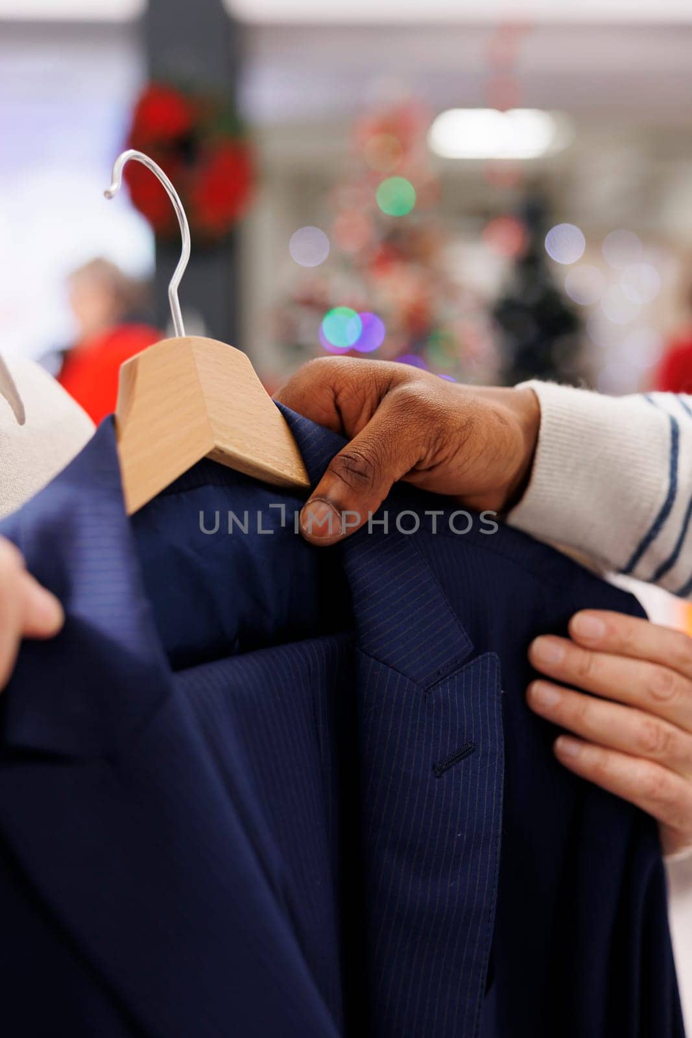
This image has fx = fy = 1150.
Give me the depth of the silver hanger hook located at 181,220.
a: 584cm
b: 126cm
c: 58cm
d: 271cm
c
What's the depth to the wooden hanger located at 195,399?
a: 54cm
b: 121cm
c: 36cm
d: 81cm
a
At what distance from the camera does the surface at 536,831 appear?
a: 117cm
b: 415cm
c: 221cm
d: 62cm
d
